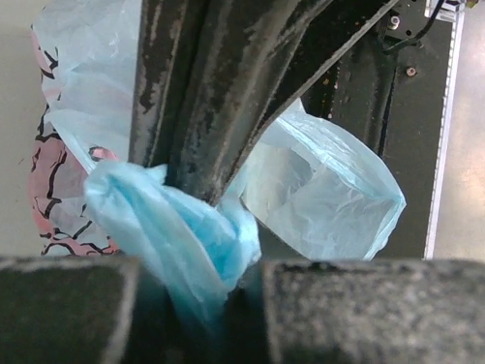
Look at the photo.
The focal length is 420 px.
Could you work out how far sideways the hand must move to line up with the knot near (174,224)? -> left by 0.5 cm
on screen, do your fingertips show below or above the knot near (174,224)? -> above
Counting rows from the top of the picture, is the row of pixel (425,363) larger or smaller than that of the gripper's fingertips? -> larger
